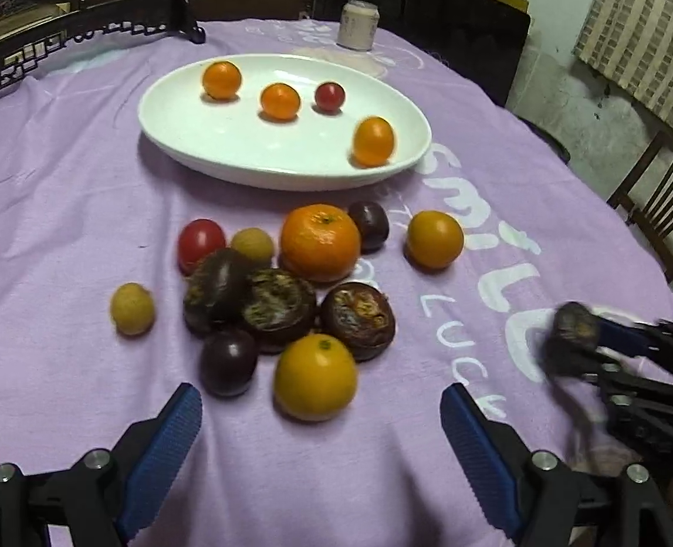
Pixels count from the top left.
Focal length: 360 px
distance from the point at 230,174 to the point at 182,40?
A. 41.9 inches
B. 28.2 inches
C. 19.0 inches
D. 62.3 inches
C

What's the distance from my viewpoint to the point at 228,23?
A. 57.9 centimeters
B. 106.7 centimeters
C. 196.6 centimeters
A

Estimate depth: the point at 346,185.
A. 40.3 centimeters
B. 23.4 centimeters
B

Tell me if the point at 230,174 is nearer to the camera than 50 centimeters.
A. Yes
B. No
A

